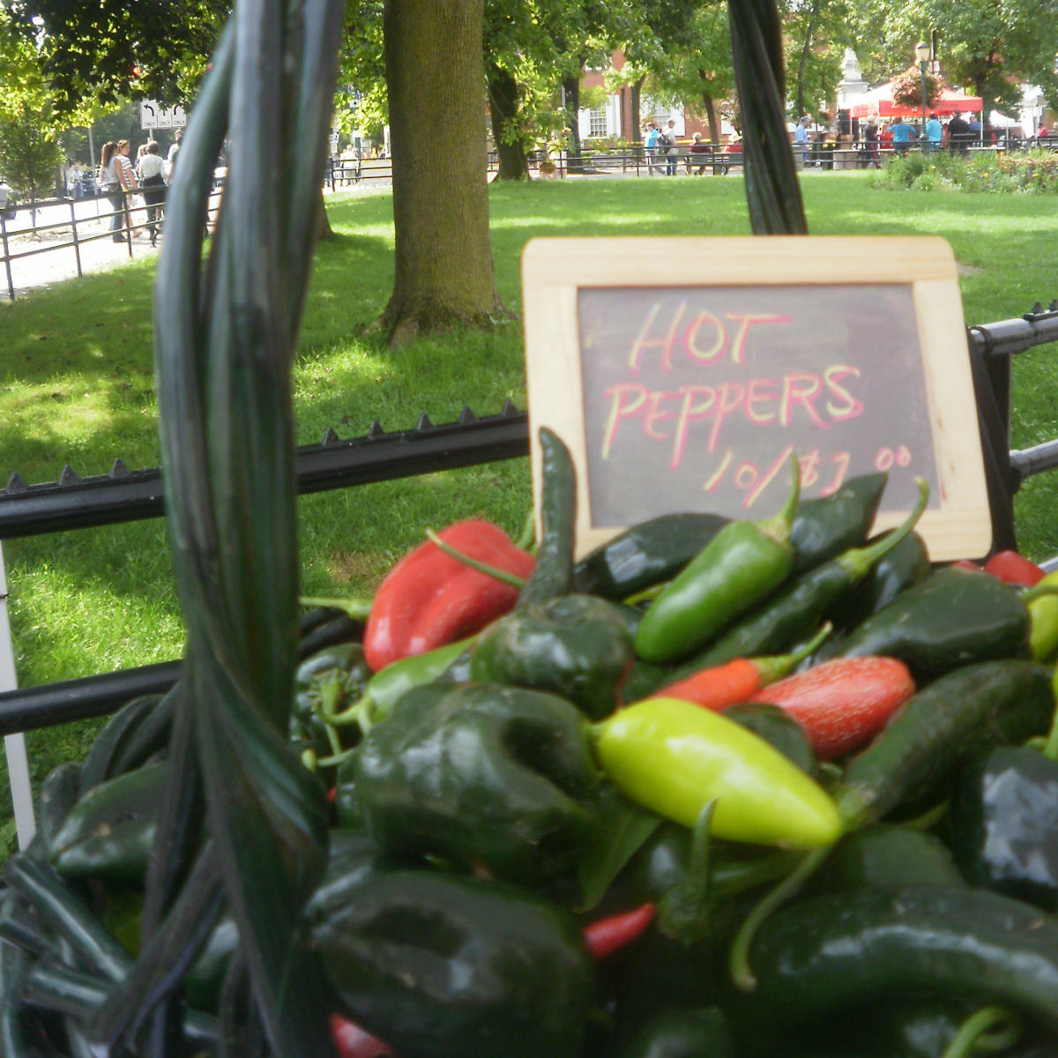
From the camera's viewpoint, the farther of the red pepper near (737, 677) and the shiny dark green pepper near (481, 778) is the red pepper.
From the camera's viewpoint, the farther of the wooden frame of chalkboard and the green pepper near (709, 771) is the wooden frame of chalkboard.
The width of the red pepper near (737, 677) is two centimetres.
A grasp on the shiny dark green pepper near (481, 778) requires a jaw opening of about seven centimetres.
The real-world length of the green pepper near (709, 771) comes to approximately ten centimetres.
Based on the photo, the length of the wooden frame of chalkboard is estimated at twenty-five centimetres.
